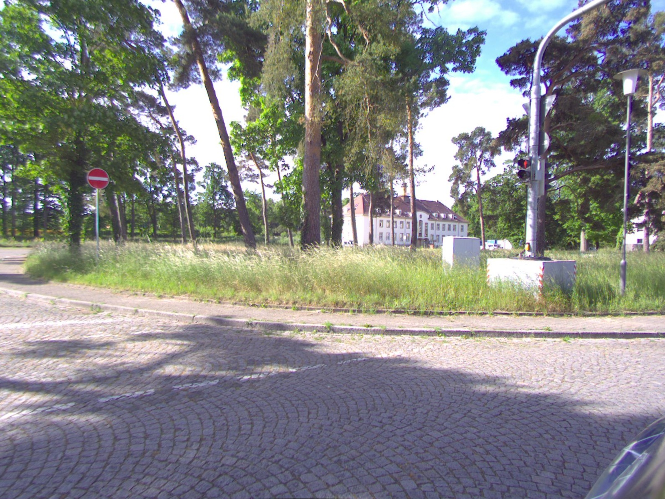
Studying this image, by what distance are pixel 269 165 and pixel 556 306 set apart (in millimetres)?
16594

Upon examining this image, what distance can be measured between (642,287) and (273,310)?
358 inches

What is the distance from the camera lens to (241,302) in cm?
909

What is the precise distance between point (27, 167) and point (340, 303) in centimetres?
1517

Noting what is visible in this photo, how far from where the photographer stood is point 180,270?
34.1 feet

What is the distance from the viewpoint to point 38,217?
2940 inches

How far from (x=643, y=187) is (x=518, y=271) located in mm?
13819

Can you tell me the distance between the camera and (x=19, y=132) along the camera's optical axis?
1284 cm

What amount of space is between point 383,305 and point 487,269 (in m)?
3.07

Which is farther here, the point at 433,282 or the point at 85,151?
the point at 85,151

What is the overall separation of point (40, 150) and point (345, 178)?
51.6 feet

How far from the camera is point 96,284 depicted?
10.9 m

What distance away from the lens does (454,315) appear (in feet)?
28.6

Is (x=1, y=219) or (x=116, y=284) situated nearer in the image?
(x=116, y=284)

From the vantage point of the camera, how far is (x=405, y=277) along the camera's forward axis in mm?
9718

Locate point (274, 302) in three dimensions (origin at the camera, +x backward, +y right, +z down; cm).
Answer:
(-898, -128, 113)

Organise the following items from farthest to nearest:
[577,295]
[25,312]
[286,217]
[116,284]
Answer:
[286,217], [116,284], [577,295], [25,312]

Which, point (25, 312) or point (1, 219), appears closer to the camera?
point (25, 312)

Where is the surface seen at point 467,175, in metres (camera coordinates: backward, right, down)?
(-74.42, 23.65, -12.55)

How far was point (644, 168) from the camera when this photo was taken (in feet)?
70.3

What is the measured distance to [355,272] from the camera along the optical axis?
9.48m

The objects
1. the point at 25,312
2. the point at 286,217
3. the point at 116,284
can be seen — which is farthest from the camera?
the point at 286,217

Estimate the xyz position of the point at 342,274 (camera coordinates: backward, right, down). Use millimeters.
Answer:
(-9642, 227, 549)
